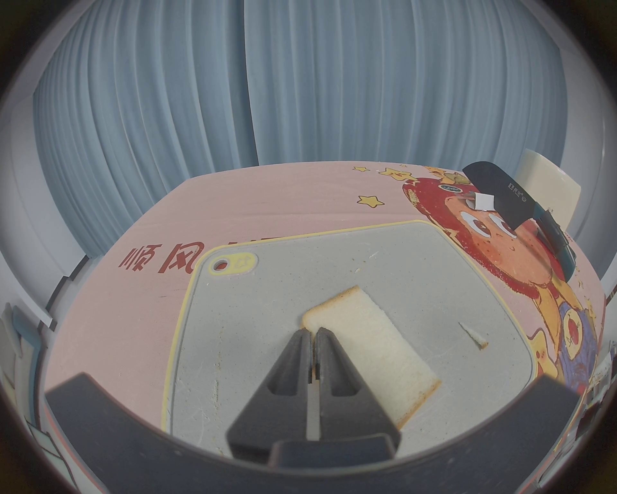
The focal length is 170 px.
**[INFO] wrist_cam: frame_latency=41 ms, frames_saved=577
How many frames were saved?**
The log says 577 frames were saved.

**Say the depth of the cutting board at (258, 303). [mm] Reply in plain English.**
Looks like 110 millimetres.

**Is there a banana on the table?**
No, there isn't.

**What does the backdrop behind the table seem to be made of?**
It seems to be made of pleated fabric, like a curtain.

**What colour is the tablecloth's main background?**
Pale pink.

